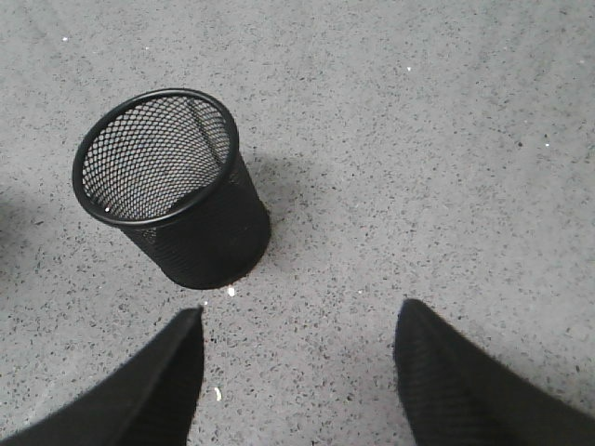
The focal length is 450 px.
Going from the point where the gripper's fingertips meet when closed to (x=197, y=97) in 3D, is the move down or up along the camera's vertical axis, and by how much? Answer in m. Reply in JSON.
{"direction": "up", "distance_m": 0.096}

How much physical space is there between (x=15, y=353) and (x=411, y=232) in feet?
0.878

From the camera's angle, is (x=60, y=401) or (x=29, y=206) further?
(x=29, y=206)

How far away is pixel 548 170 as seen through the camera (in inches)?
12.06

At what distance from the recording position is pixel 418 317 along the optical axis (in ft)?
0.332

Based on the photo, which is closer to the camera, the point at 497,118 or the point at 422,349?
the point at 422,349

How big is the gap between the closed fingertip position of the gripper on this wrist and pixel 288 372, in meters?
0.161

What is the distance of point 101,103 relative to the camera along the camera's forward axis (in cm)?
40.2

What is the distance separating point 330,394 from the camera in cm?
25.6

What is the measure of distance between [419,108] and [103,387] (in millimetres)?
318

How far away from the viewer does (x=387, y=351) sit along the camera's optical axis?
26.4 cm

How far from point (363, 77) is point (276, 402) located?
25.6 cm

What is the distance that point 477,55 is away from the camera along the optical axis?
0.368 metres

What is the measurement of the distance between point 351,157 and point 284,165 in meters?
0.051

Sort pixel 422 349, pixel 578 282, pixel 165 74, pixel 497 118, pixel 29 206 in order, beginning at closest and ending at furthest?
pixel 422 349, pixel 578 282, pixel 497 118, pixel 29 206, pixel 165 74

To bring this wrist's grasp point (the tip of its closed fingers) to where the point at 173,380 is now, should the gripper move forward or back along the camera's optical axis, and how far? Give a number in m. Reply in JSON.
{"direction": "back", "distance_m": 0.029}

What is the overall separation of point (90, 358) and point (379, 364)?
0.585 ft

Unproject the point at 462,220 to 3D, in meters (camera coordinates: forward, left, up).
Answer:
(0.298, -0.105, -0.005)

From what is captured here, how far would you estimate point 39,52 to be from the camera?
0.453 metres

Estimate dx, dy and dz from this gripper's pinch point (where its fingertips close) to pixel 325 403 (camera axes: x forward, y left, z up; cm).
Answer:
(13.7, -1.3, -7.4)

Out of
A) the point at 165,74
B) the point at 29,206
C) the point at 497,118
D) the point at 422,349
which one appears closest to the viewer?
the point at 422,349

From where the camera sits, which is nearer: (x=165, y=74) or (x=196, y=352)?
(x=196, y=352)

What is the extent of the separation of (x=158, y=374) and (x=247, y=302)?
0.211m

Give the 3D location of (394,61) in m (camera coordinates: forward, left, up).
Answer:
(0.378, -0.077, 0.125)

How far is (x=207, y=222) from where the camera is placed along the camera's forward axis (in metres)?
0.233

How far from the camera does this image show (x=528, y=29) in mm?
374

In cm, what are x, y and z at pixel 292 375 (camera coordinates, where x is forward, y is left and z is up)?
(26.4, 0.5, -9.4)
